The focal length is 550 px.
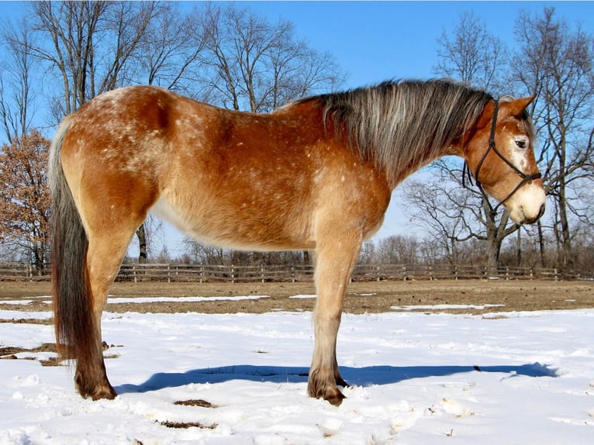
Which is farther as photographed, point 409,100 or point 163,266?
point 163,266

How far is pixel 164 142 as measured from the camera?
4207mm

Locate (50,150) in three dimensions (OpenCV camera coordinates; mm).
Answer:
(-1931, -569, 4352)

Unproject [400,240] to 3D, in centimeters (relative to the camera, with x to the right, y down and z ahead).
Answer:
(1233, 217, 6606)

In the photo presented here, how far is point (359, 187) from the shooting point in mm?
4492

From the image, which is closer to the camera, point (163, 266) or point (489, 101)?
point (489, 101)

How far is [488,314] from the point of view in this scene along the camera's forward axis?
12.4 metres

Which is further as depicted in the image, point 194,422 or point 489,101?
point 489,101

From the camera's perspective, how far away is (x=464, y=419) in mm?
3635

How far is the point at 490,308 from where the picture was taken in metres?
14.2

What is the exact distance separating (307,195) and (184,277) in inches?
1146

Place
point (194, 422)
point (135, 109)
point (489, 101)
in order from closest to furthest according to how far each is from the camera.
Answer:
1. point (194, 422)
2. point (135, 109)
3. point (489, 101)

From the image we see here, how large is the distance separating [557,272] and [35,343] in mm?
37752

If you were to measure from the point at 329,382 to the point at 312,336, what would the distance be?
13.6 ft

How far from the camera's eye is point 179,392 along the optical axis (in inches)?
168

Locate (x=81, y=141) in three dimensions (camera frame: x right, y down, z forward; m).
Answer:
(-1.62, -0.61, 4.16)

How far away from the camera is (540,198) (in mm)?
4828

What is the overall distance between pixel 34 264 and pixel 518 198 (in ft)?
113

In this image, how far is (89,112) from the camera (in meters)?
4.25

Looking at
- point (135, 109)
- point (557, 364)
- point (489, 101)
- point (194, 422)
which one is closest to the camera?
point (194, 422)

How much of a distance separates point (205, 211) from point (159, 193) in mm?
374

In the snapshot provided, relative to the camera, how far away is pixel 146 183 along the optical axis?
412cm

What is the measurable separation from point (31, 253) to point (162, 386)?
35.2 meters
